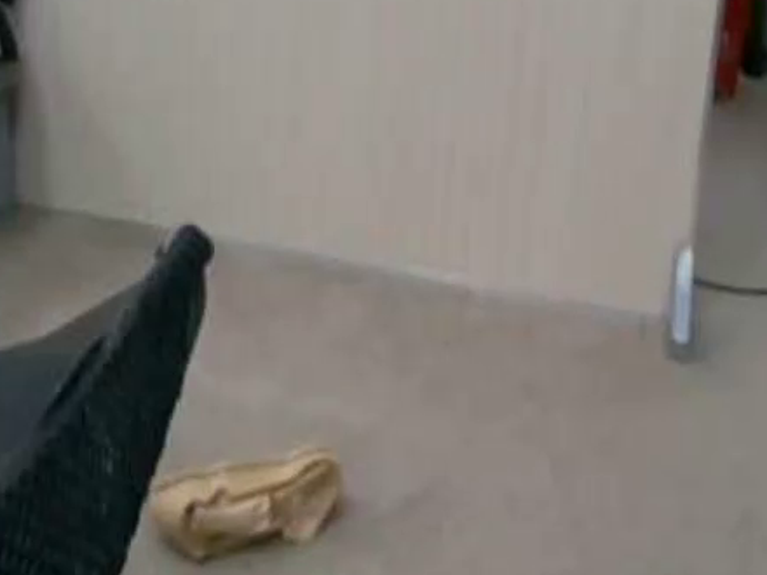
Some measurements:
**Question:** How long is the paper bag in reality? Report lengths in cm.
**Answer:** ~18.6 cm

**Question:** How far is the paper bag from where the picture was taken? Report lengths in cm.
**Answer:** ~83.8 cm

